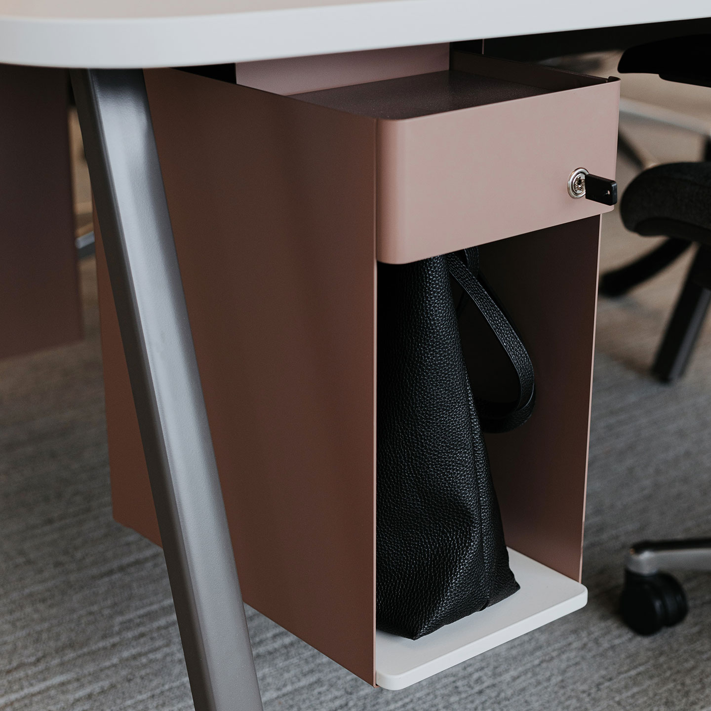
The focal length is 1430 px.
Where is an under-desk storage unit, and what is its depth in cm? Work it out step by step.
Location: (317, 314)
Edges: (352, 667), (387, 50)
Apparent span = sqrt((387 - 352)**2 + (667 - 50)**2) = 618 px
Real span ~ 52.1 cm
Distance from the camera = focal length * real span / apparent span = 1430 * 52.1 / 618 = 120.6 cm
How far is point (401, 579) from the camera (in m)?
1.25
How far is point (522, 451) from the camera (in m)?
1.37
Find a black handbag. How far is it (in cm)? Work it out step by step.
Location: (439, 450)
Edges: (436, 629), (439, 256)
Apparent span = sqrt((439 - 436)**2 + (629 - 256)**2) = 373 px
Real span ~ 32.2 cm
Distance from the camera = focal length * real span / apparent span = 1430 * 32.2 / 373 = 123.4 cm
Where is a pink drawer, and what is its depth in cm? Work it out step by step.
Location: (480, 151)
Edges: (377, 169), (616, 129)
Apparent span = sqrt((616 - 377)**2 + (169 - 129)**2) = 242 px
Real span ~ 19.0 cm
Distance from the camera = focal length * real span / apparent span = 1430 * 19.0 / 242 = 112.3 cm
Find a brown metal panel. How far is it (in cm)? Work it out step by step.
Location: (274, 347)
Edges: (240, 87), (308, 641)
Apparent span = sqrt((308 - 240)**2 + (641 - 87)**2) = 558 px
Real span ~ 47.0 cm
Distance from the camera = focal length * real span / apparent span = 1430 * 47.0 / 558 = 120.4 cm
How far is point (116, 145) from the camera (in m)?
1.09
